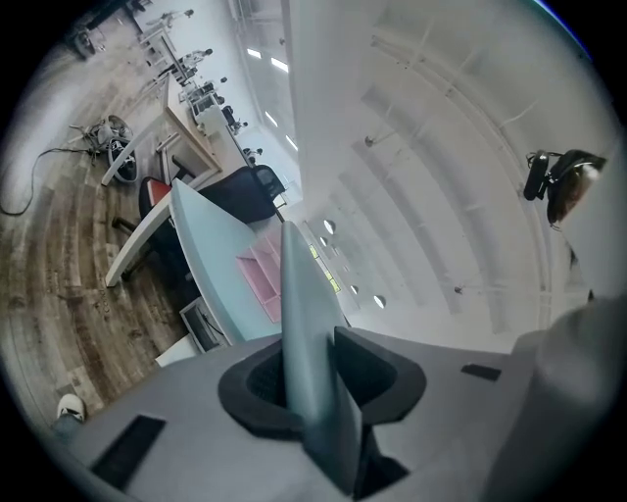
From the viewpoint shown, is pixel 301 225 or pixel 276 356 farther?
pixel 301 225

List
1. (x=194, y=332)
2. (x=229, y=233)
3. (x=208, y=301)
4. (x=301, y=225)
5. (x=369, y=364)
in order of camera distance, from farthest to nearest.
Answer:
(x=301, y=225)
(x=194, y=332)
(x=229, y=233)
(x=208, y=301)
(x=369, y=364)

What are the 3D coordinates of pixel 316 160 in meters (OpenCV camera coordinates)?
(0.031, -2.525, 3.619)

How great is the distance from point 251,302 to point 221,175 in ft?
4.274

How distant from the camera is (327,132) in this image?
2.785 m

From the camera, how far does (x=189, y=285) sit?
3.277ft

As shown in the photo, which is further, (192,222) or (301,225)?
(301,225)

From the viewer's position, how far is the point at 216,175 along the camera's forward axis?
1148 mm

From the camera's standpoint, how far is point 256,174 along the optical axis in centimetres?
104.3

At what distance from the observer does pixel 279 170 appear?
5.119m

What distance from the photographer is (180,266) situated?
3.227 ft

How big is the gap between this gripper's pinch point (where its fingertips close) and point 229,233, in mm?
691

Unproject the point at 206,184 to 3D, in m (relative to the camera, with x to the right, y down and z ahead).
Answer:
(-1.027, -0.646, 1.131)

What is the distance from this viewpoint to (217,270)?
395mm

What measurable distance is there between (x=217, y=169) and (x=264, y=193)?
25.04 inches

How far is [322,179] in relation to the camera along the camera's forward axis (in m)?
4.540

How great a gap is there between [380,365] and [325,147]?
4175mm

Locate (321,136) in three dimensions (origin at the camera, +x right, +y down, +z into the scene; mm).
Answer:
(138, -2662, 2860)

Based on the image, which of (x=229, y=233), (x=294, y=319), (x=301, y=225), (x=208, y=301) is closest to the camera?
(x=294, y=319)

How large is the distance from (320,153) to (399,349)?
13.983 feet

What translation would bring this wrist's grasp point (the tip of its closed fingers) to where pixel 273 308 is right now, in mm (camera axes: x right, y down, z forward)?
(-173, 162, 441)

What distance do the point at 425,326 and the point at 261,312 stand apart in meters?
4.645

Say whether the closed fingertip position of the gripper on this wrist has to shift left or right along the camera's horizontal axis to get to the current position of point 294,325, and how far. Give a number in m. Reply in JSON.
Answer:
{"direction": "left", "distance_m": 0.022}

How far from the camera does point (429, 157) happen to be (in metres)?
1.821

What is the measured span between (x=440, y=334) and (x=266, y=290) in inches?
169.52

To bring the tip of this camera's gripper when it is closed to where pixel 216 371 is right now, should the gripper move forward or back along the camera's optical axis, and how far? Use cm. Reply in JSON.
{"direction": "back", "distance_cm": 6.3}

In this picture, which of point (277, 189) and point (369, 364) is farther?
point (277, 189)
